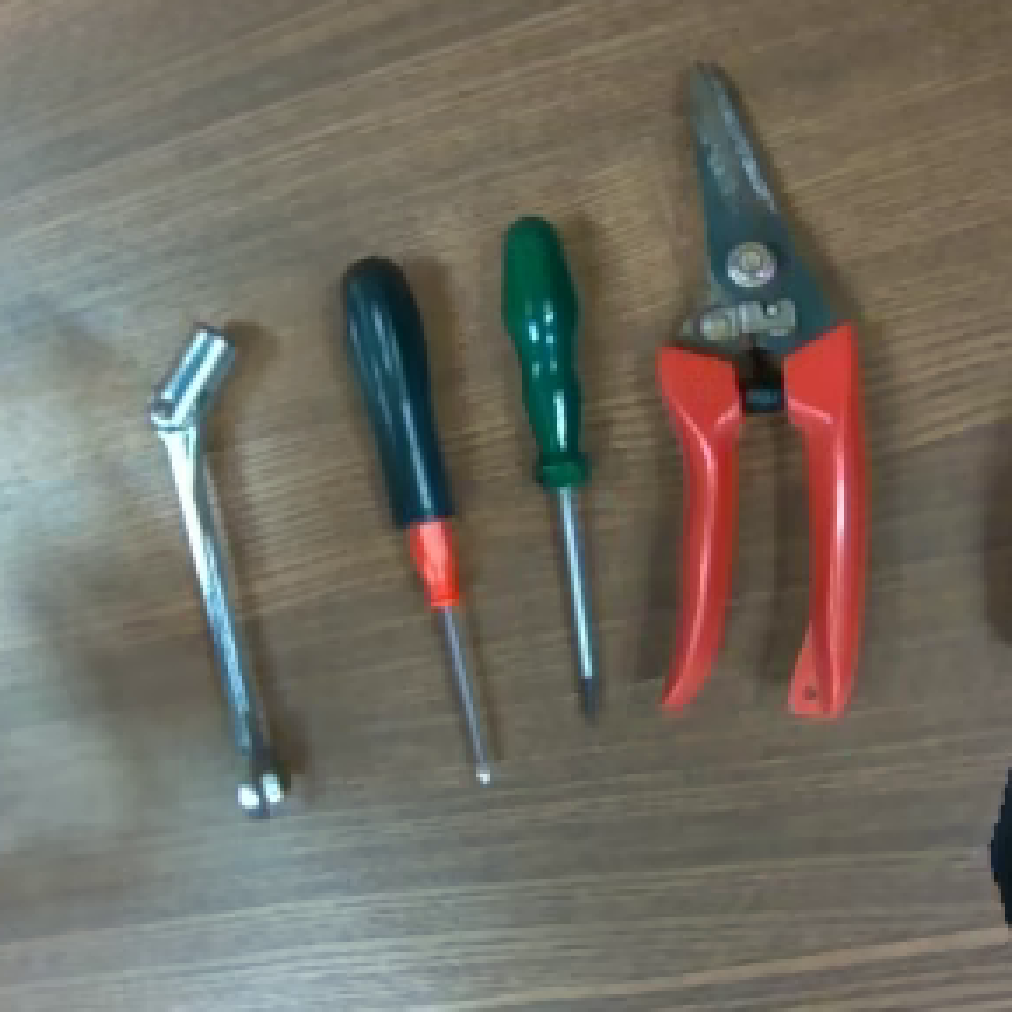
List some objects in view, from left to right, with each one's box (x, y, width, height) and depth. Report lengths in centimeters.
1. silver metal wrench: [147, 326, 140, 493]; 33.8 cm
2. black red screwdriver: [343, 256, 151, 528]; 31.6 cm
3. green screwdriver: [501, 217, 98, 501]; 30.7 cm
4. red pruning shears: [658, 67, 210, 651]; 29.6 cm

